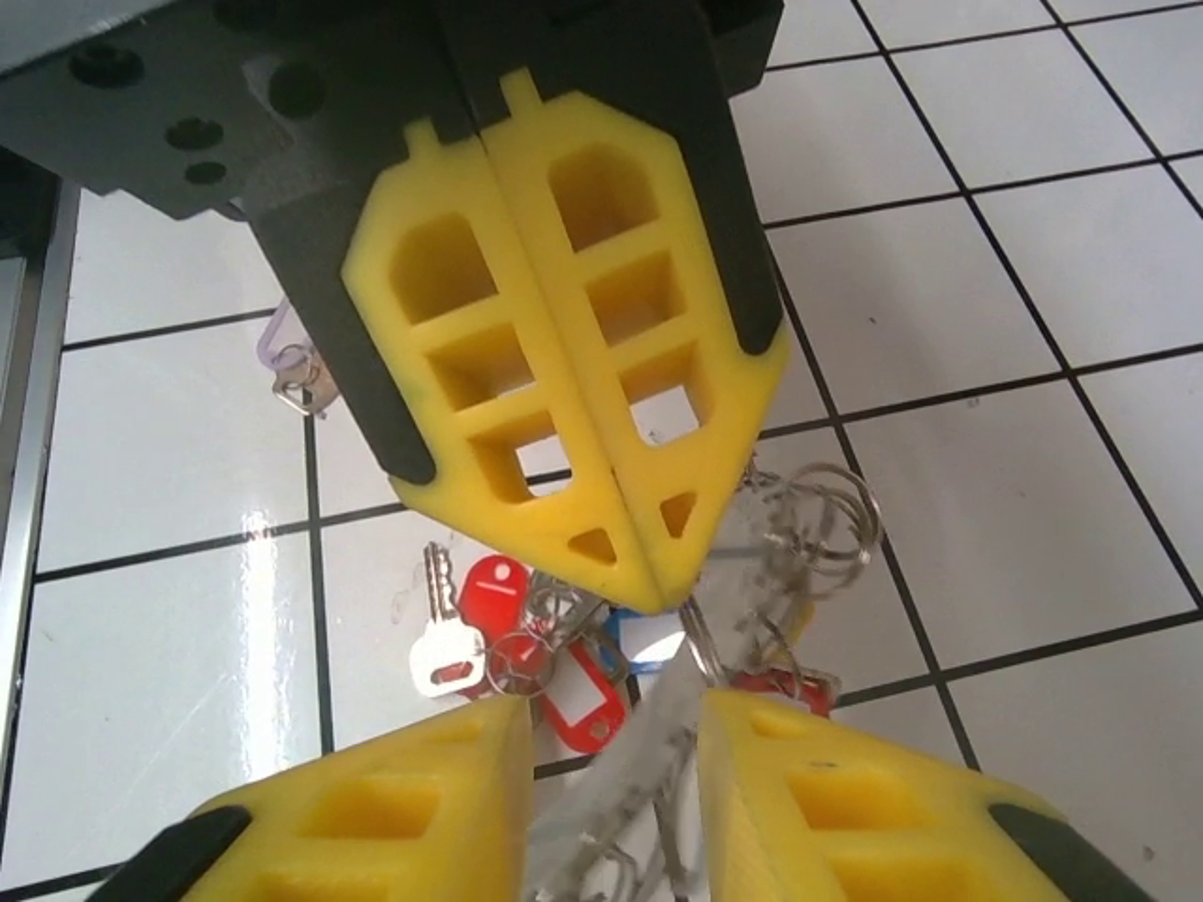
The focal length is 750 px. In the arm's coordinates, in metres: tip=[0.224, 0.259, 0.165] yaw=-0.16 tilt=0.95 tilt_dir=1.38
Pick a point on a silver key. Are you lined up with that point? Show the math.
Silver key: pixel (448, 643)
Spot straight below the gripper: (598, 802)
Offset right in the image ≈ -0.051 m
Offset up in the image ≈ 0.050 m
Image right, in the arm's axes = (cos(yaw), sin(yaw)) = (cos(-0.16), sin(-0.16)) = (0.987, -0.159)
Image up, in the arm's axes = (-sin(yaw), cos(yaw)) = (0.159, 0.987)
Move = offset right · image right + offset up · image up = -0.051 · (0.987, -0.159) + 0.050 · (0.159, 0.987) = (-0.042, 0.057) m
Target = tip + move = (0.224, 0.259) + (-0.042, 0.057) = (0.182, 0.316) m
Length of the move = √((-0.042)² + 0.057²) = 0.071 m
Lined up (within 0.02 m)? 0.071 ≥ 0.02, so no
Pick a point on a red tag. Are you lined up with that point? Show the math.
Red tag: pixel (583, 705)
Spot straight below the gripper: (598, 802)
Offset right in the image ≈ -0.005 m
Offset up in the image ≈ 0.029 m
Image right, in the arm's axes = (cos(yaw), sin(yaw)) = (cos(-0.16), sin(-0.16)) = (0.987, -0.159)
Image up, in the arm's axes = (-sin(yaw), cos(yaw)) = (0.159, 0.987)
Move = offset right · image right + offset up · image up = -0.005 · (0.987, -0.159) + 0.029 · (0.159, 0.987) = (0.000, 0.029) m
Target = tip + move = (0.224, 0.259) + (0.000, 0.029) = (0.224, 0.288) m
Length of the move = √(0.000² + 0.029²) = 0.029 m
Lined up (within 0.02 m)? 0.029 ≥ 0.02, so no
